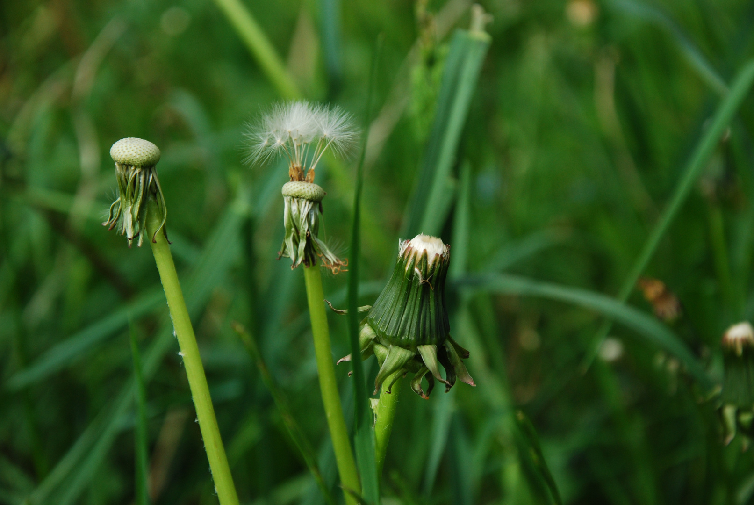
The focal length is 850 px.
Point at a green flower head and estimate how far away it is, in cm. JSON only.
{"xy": [304, 157], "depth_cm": 12.7}
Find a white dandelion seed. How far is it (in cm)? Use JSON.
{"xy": [300, 134], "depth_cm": 12.7}
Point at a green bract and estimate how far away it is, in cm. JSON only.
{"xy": [414, 320], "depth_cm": 11.6}
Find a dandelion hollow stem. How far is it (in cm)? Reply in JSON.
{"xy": [385, 417], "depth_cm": 11.9}
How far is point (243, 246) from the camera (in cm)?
21.0
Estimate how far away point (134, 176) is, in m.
0.108
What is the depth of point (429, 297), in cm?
11.7
